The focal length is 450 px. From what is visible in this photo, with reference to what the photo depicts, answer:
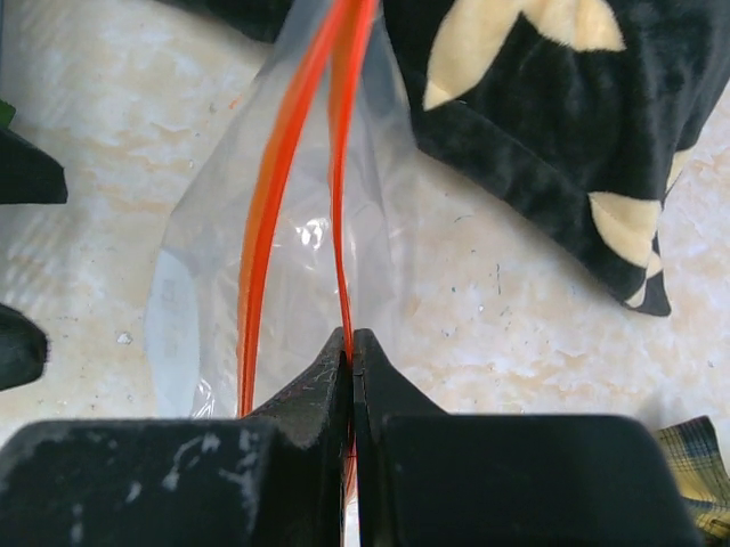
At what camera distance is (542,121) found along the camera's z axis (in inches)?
10.67

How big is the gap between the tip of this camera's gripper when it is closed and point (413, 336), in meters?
0.187

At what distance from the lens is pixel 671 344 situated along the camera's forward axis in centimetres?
37.1

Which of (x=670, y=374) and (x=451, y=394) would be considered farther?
(x=670, y=374)

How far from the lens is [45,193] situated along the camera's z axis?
13.4 centimetres

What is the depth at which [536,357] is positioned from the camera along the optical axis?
1.137ft

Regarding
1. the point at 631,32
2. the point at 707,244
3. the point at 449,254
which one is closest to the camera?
the point at 631,32

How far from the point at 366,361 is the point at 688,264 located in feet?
1.308

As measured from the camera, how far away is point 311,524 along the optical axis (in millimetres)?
55

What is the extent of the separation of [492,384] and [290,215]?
196 mm

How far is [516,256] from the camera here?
1.173 ft

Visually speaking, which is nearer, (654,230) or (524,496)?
(524,496)

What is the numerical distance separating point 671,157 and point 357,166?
0.678 feet

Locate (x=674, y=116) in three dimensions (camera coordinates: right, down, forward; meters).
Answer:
(0.184, -0.095, 0.262)

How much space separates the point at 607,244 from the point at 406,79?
17.0 cm

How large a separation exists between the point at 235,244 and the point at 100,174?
4.08 inches

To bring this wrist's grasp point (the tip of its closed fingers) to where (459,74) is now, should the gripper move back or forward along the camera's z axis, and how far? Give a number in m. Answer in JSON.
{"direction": "forward", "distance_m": 0.119}

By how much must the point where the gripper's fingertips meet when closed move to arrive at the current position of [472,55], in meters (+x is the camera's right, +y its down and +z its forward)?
(0.066, -0.149, 0.108)

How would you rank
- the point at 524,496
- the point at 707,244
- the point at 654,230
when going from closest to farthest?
the point at 524,496
the point at 654,230
the point at 707,244

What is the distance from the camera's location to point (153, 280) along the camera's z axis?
0.304m

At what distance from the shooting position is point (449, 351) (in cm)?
33.4

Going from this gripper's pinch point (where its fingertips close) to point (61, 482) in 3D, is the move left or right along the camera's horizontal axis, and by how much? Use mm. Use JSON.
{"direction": "left", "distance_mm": 18}

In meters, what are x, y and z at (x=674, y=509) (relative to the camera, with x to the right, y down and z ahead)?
(0.022, 0.016, 0.031)

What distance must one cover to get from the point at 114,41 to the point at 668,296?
0.487m

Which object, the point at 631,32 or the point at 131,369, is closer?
the point at 631,32

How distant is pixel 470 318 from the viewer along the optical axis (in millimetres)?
342

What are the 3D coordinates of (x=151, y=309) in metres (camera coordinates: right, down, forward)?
(-0.145, 0.022, 0.302)
